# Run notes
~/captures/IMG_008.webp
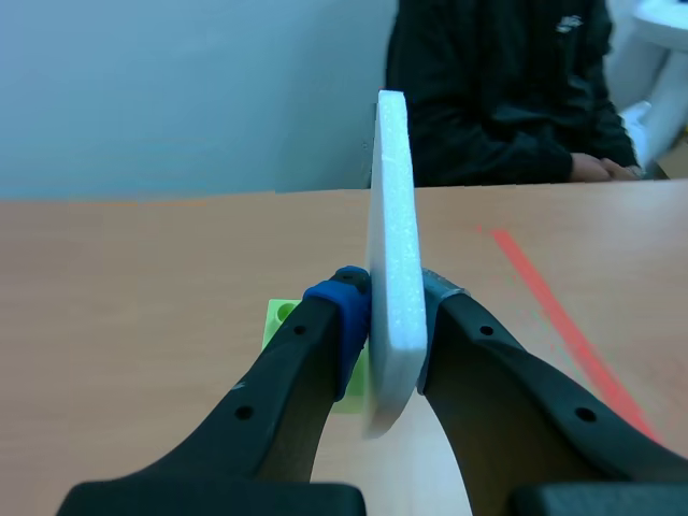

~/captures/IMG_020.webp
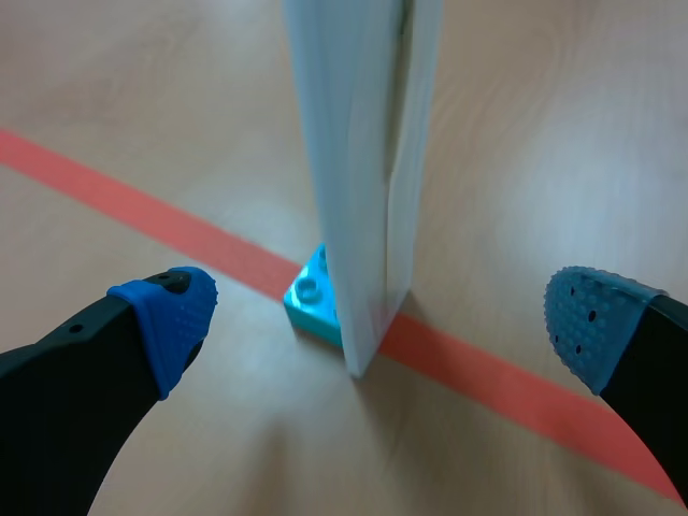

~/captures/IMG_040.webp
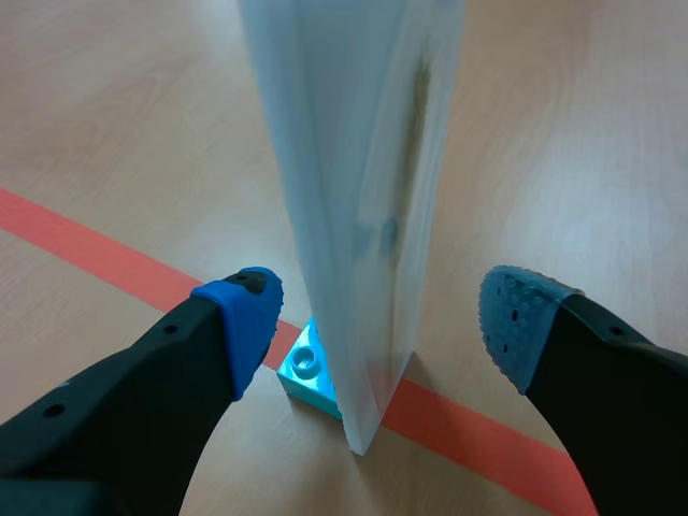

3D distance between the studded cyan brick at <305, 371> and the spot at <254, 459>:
0.037 metres
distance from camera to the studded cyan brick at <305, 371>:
0.140 metres
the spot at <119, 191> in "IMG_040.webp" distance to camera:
0.213 metres
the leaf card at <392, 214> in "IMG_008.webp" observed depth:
0.094 metres
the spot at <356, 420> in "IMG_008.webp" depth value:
0.279 metres
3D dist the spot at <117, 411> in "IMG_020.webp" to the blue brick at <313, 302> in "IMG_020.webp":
0.079 metres
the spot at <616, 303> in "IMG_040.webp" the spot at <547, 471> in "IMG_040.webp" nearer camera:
The spot at <547, 471> in "IMG_040.webp"
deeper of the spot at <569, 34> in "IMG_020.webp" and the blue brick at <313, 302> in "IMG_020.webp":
The spot at <569, 34> in "IMG_020.webp"
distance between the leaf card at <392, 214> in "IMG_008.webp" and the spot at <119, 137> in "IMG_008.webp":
0.879 metres
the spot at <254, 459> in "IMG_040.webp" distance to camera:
0.144 metres
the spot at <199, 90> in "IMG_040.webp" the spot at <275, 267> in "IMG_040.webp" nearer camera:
The spot at <275, 267> in "IMG_040.webp"
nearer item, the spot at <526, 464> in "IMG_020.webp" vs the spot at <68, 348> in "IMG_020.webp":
The spot at <68, 348> in "IMG_020.webp"
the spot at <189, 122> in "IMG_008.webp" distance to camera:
0.846 metres
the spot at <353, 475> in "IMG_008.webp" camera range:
0.253 metres
